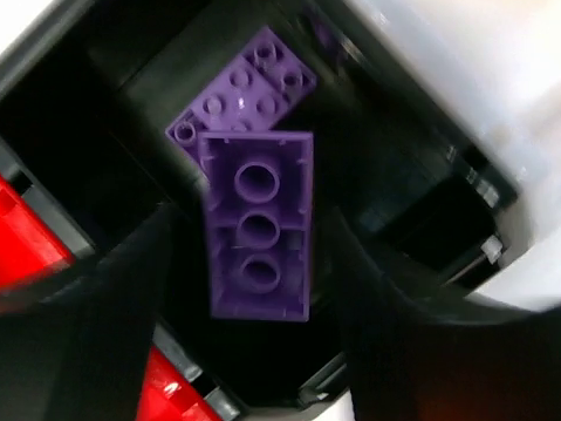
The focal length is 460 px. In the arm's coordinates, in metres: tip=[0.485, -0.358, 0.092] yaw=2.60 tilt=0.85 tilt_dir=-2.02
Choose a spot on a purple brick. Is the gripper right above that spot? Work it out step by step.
Purple brick: pixel (259, 197)
Spot straight below the gripper: (248, 213)
Gap right in the picture: about 0.004 m
Gap up in the picture: about 0.006 m
Picture right, in the arm's axes = (cos(yaw), sin(yaw)) = (cos(2.60), sin(2.60)) = (-0.857, 0.516)
Picture up, in the arm's axes = (-sin(yaw), cos(yaw)) = (-0.516, -0.857)
Move = gap right * picture right + gap up * picture up = 0.004 * (-0.857, 0.516) + 0.006 * (-0.516, -0.857) = (-0.007, -0.003) m
New position = tip + move = (0.485, -0.358) + (-0.007, -0.003) = (0.478, -0.361) m
Distance to move = sqrt((-0.007)^2 + (-0.003)^2) = 0.008 m
Lined up (within 0.02 m)? 0.008 < 0.02, so yes
